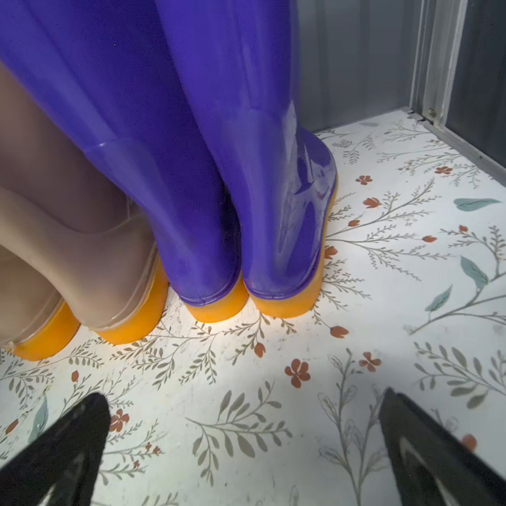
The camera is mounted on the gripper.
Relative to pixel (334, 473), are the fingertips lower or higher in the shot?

higher

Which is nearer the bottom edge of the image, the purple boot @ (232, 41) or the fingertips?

the fingertips

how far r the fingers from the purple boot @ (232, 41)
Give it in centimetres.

12 centimetres

